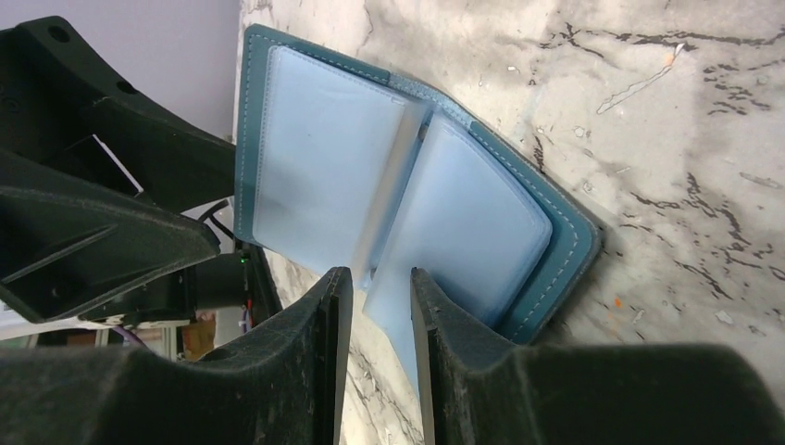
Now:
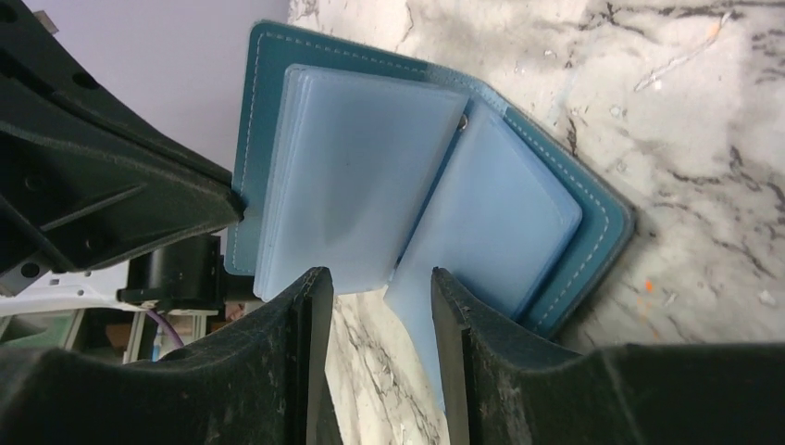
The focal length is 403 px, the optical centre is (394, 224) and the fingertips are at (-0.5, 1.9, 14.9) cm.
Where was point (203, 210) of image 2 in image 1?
[178, 248]
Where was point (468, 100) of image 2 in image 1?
[431, 112]
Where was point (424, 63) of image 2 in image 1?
[387, 72]
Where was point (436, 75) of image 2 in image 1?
[399, 86]
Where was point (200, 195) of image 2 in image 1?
[174, 232]
